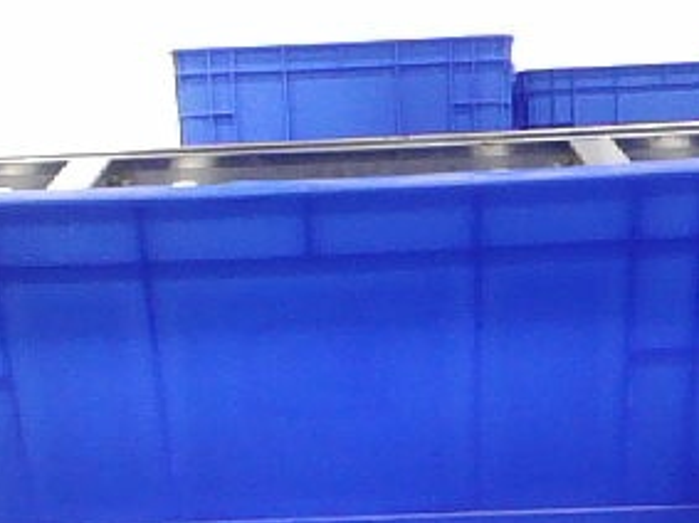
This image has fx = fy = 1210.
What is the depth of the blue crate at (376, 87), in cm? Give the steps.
Physical size ≈ 42.4 cm
Edges: (178, 97), (511, 83)
Size in the image = sqrt((511 - 178)^2 + (97 - 83)^2) = 333 px
Distance = focal length * physical size / size in the image = 1210 * 42.4 / 333 = 154.1 cm
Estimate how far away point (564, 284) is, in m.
0.514
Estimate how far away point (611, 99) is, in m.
1.887
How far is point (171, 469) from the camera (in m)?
0.549
